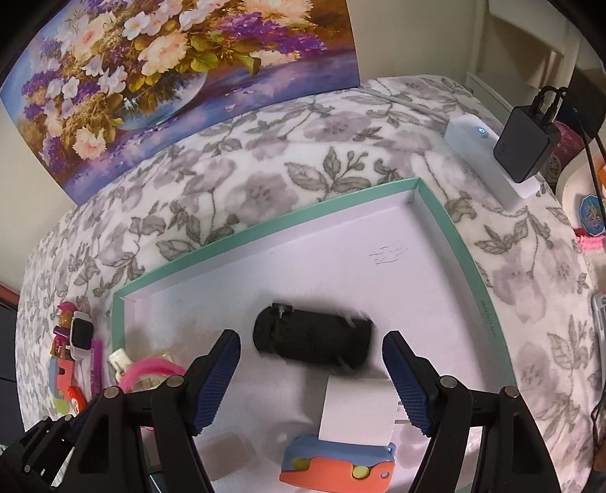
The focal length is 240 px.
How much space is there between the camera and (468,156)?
193 mm

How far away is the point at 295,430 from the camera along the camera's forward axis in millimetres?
128

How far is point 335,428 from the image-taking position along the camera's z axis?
0.341ft

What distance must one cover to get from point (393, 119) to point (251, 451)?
35.5 centimetres

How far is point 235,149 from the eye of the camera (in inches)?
10.34

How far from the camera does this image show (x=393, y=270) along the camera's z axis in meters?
0.166

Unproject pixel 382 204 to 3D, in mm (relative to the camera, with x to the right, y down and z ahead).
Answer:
(64, -34, 183)

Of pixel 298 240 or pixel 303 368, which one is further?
pixel 298 240

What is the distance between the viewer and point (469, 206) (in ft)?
0.584

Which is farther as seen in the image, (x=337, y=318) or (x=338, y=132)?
(x=338, y=132)

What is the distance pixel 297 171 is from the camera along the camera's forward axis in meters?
0.227

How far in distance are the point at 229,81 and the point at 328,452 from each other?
400mm

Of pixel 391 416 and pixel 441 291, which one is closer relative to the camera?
pixel 391 416

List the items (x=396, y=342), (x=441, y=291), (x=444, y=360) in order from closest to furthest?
(x=396, y=342), (x=444, y=360), (x=441, y=291)

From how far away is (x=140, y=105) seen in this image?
24.9 cm

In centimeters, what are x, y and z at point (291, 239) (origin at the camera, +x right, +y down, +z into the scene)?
(-0.9, -0.5, 19.2)

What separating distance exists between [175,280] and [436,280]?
0.712 ft

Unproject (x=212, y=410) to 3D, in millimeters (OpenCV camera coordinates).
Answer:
(-35, 61, 70)

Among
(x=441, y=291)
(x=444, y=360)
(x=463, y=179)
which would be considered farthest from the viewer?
(x=463, y=179)

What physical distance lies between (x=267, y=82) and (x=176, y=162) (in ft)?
0.542

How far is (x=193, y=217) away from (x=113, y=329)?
14.0 centimetres

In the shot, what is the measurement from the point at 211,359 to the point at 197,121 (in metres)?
0.340

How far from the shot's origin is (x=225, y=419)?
0.138m
